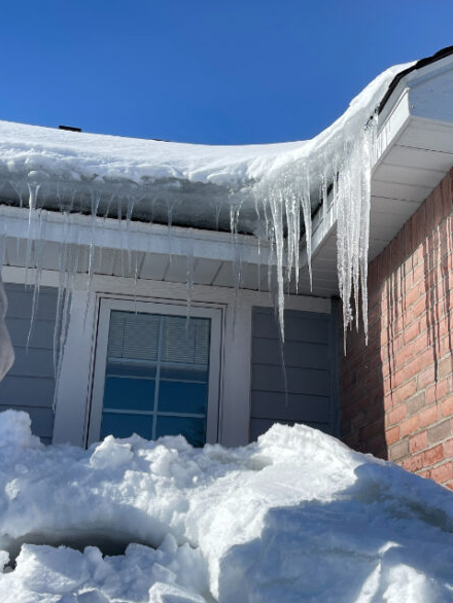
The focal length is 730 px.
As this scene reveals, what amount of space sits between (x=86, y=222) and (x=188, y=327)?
113 cm

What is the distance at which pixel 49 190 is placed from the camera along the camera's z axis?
4536 millimetres

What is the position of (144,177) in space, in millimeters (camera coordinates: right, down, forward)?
(-476, -726, 4394)

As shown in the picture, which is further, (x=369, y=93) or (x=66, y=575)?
(x=369, y=93)

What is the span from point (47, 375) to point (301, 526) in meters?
3.14

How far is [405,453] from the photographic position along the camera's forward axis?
13.4ft

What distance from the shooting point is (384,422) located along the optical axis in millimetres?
4433

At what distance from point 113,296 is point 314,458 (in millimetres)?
2526

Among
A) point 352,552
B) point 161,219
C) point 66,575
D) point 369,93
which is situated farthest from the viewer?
point 161,219

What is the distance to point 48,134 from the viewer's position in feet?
17.9

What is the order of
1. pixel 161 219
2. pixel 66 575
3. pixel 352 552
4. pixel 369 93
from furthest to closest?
pixel 161 219 → pixel 369 93 → pixel 66 575 → pixel 352 552

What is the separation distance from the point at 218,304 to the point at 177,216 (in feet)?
2.86

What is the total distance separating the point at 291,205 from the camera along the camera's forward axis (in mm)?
4509

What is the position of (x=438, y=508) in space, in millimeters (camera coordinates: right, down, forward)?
(732, 719, 2465)

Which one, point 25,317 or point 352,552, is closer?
point 352,552

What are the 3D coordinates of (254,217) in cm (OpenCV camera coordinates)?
(19, -55, 481)

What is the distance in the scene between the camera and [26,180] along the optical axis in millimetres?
4450

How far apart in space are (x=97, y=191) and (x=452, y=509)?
9.59 feet

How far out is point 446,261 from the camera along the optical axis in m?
3.80

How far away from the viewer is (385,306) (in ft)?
15.2

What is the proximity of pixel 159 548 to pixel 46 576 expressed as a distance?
1.57 ft

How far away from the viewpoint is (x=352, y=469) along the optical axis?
2918mm

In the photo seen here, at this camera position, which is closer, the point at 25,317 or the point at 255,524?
the point at 255,524
